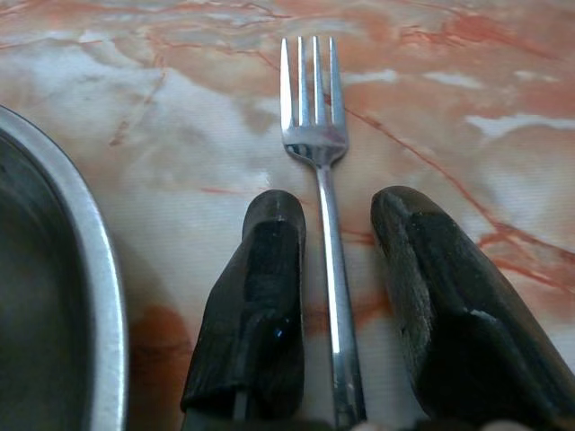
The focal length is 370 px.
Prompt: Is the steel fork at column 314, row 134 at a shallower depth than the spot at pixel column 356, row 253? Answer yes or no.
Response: no

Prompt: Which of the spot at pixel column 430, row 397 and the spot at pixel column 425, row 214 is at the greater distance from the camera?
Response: the spot at pixel column 425, row 214

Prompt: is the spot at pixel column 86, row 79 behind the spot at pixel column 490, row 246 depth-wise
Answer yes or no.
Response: yes

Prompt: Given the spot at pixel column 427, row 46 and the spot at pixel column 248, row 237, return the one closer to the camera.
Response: the spot at pixel column 248, row 237

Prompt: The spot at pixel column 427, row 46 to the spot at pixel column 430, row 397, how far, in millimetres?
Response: 157 millimetres

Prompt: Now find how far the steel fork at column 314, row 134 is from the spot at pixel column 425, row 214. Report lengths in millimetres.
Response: 54 millimetres

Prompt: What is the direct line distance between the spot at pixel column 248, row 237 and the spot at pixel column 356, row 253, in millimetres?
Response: 40 millimetres

